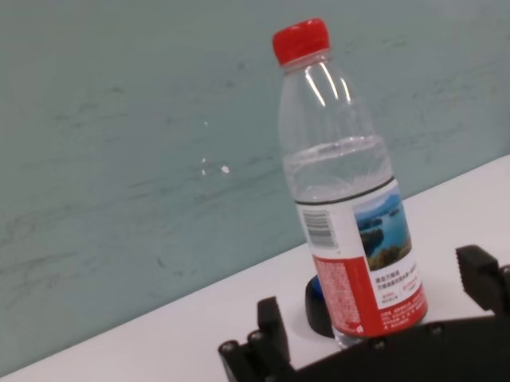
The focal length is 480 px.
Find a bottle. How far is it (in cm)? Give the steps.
Position in the image: (337, 165)
Opposite edges: (291, 194), (390, 163)
Size in the image = sqrt((390 - 291)^2 + (194 - 163)^2) = 104 px
Physical size ≈ 6.2 cm
Distance from the camera = focal length * physical size / size in the image = 480 * 6.2 / 104 = 28.6 cm
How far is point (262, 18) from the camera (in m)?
0.563
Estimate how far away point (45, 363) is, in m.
0.495
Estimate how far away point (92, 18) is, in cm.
49.0
